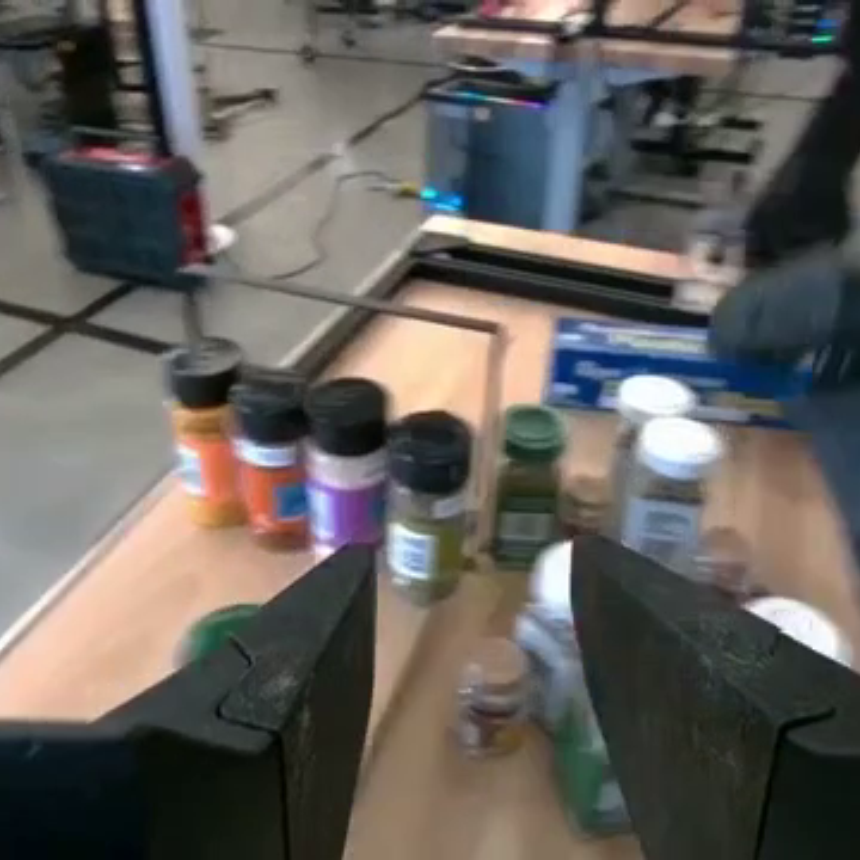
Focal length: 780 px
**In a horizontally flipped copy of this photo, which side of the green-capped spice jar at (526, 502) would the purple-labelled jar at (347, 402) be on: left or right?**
Right.

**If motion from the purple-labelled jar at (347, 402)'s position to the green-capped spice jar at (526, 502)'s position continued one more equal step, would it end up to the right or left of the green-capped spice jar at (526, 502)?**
Right.

